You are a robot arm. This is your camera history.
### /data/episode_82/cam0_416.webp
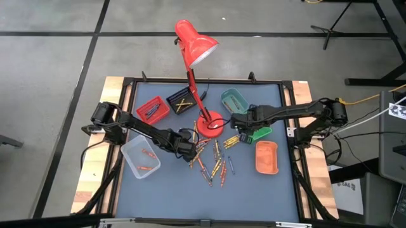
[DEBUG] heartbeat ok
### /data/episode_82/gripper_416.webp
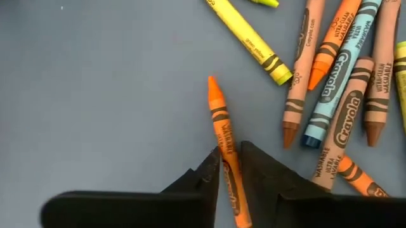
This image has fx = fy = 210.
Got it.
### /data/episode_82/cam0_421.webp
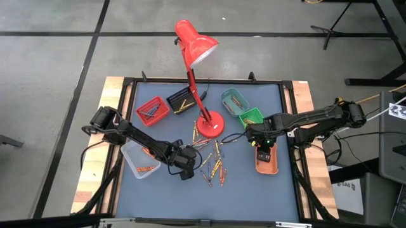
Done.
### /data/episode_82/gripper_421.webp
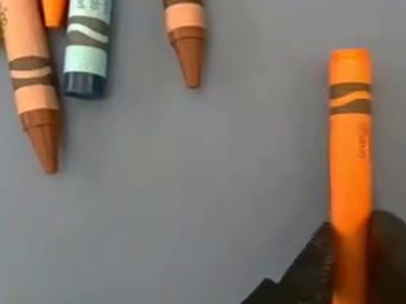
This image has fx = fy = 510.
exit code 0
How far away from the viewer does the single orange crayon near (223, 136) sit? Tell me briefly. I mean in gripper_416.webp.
Looks like 10.4 centimetres.
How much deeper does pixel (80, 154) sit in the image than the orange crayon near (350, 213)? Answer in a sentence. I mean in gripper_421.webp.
Pixel (80, 154) is 2.0 centimetres farther back.
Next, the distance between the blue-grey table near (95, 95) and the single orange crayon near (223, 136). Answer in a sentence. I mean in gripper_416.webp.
I'd say 7.8 centimetres.
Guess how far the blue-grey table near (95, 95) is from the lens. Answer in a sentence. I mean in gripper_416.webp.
It's roughly 11.9 centimetres from the lens.
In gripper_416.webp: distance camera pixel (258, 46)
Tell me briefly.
Around 10.4 centimetres.
